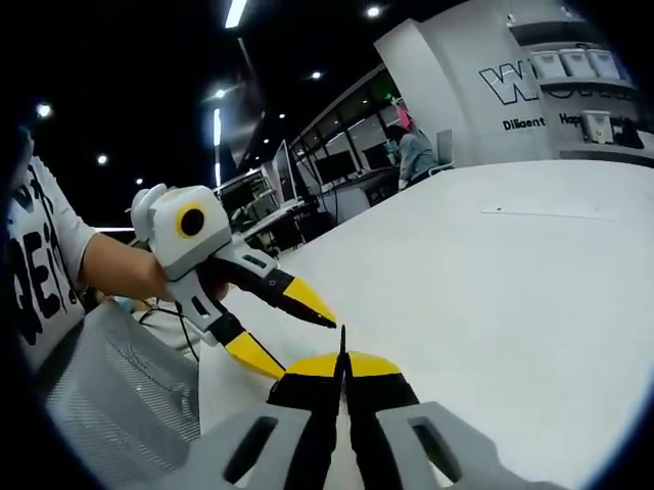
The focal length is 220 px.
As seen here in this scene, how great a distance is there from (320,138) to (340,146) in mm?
620

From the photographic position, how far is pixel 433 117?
1812 mm

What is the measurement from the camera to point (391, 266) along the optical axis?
331 millimetres

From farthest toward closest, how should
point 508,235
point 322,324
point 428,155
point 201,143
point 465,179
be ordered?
1. point 201,143
2. point 428,155
3. point 465,179
4. point 508,235
5. point 322,324

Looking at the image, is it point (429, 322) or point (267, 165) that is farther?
point (267, 165)

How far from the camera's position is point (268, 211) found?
12.619 ft

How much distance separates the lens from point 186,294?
0.477ft

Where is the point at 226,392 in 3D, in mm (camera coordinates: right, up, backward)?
(-134, -171, -194)

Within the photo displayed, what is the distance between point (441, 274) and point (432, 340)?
0.361ft

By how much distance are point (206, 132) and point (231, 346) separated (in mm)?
3875

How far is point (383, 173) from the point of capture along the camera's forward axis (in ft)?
6.79

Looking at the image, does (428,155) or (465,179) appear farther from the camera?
(428,155)

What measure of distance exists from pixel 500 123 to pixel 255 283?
2586mm

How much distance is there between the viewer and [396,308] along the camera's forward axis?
0.24 metres

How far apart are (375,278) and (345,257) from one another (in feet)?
0.43

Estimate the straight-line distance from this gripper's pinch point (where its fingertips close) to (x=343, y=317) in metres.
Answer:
0.14

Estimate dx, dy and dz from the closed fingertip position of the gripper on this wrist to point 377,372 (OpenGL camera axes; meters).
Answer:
(0.013, 0.009, 0.044)

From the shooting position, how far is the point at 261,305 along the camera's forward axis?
1.275ft

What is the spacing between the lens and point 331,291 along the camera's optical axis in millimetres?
338

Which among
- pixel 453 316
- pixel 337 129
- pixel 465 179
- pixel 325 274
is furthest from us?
pixel 337 129

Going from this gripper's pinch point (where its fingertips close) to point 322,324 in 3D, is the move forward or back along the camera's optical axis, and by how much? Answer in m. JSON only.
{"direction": "forward", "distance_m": 0.034}

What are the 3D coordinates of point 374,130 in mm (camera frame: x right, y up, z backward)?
(642, 2093, -3297)

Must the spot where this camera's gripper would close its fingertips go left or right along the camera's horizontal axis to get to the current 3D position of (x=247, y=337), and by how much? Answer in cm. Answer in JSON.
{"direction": "left", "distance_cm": 6.6}

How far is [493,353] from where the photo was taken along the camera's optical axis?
12.6 centimetres

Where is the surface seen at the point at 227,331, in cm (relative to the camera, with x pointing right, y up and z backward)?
(-7.9, -5.8, -13.3)

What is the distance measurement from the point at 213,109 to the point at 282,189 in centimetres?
277.3
